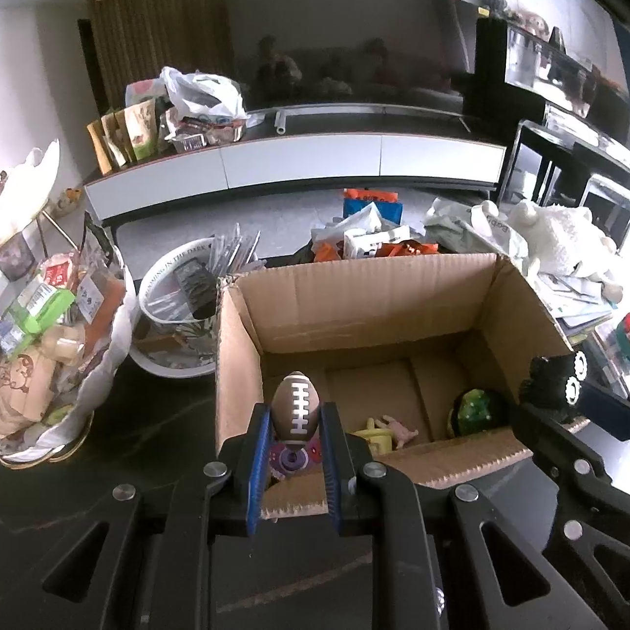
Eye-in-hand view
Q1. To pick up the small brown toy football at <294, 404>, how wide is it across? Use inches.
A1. 0.7 inches

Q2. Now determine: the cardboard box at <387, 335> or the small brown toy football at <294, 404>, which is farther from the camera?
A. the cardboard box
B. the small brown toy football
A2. A

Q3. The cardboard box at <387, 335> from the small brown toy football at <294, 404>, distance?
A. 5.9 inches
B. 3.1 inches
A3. A

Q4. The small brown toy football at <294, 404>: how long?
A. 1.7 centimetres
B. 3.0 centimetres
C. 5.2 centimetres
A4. B

